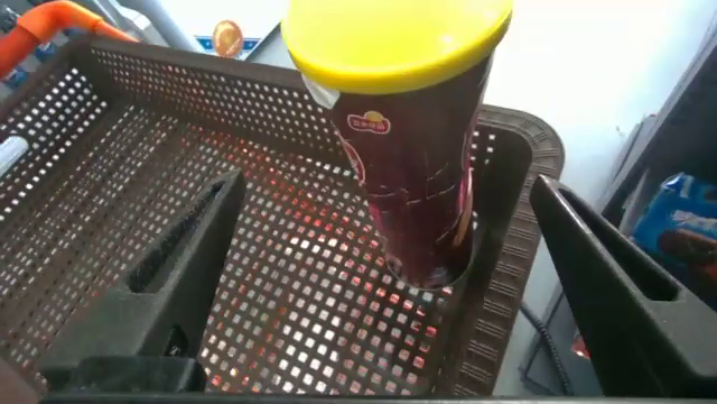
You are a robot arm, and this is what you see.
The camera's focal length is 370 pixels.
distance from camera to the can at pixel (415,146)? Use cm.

roughly 12.7 cm

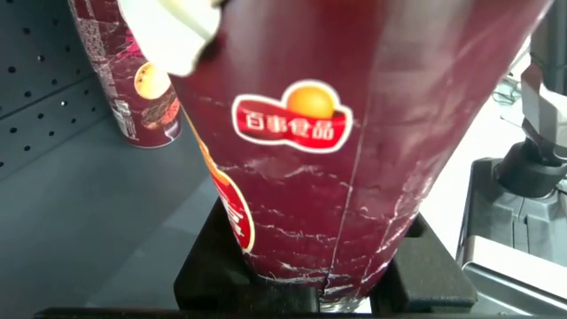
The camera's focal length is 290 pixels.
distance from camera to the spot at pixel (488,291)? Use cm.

roughly 39.7 cm

